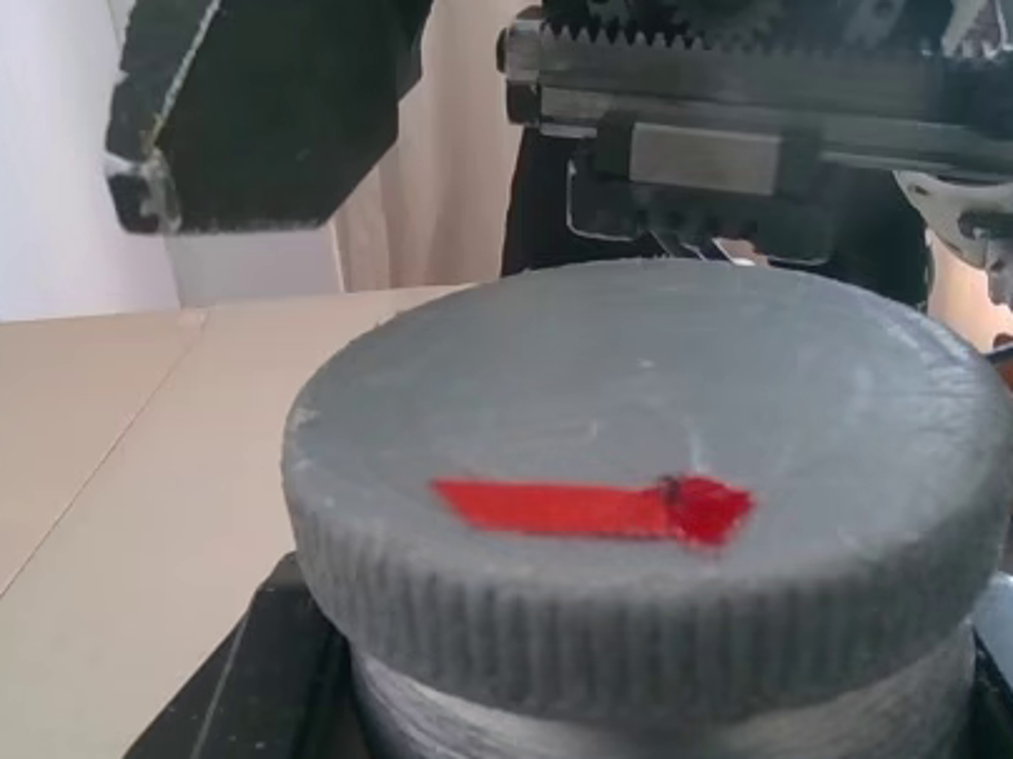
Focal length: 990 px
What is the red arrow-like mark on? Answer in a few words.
On top of the grey cap
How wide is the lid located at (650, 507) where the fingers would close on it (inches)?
Roughly 2 inches
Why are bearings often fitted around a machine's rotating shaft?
They support the shaft and reduce friction so that it turns smoothly.
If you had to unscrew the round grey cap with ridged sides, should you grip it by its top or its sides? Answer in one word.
Sides
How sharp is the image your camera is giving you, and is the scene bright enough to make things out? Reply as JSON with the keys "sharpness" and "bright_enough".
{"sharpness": "slightly soft", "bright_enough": true}
